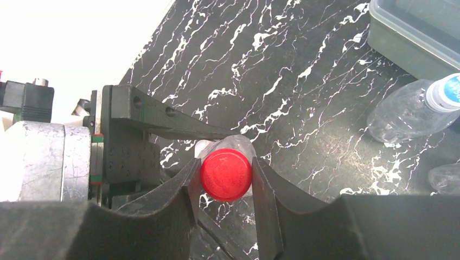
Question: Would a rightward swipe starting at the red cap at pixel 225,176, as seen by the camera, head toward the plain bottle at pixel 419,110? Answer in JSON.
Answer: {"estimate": "yes"}

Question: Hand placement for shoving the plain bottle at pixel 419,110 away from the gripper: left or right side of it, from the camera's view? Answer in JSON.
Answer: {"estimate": "left"}

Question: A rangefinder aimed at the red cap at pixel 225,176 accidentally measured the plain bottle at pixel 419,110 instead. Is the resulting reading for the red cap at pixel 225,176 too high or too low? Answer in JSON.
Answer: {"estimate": "too high"}

